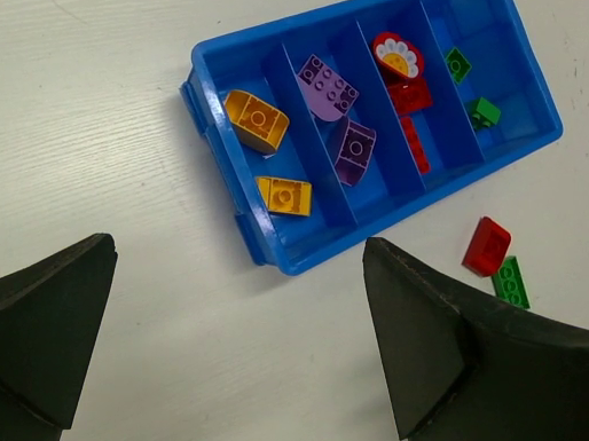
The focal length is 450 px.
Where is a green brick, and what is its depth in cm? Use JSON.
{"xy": [507, 282], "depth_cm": 52.0}
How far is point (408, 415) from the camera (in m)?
0.106
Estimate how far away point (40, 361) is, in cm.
10.1
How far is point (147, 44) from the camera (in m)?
0.427
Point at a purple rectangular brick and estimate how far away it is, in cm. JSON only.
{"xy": [331, 96], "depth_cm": 45.2}
